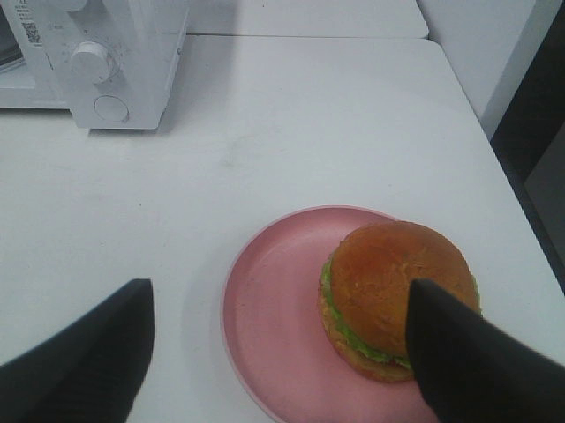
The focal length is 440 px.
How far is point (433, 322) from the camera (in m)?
0.107
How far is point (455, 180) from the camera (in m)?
0.501
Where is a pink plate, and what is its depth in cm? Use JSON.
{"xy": [289, 367], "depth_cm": 34.6}
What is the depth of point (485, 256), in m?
0.432
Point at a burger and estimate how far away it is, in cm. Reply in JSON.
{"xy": [369, 272], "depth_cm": 30.4}
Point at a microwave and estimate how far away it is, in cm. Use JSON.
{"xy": [99, 59], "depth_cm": 42.9}
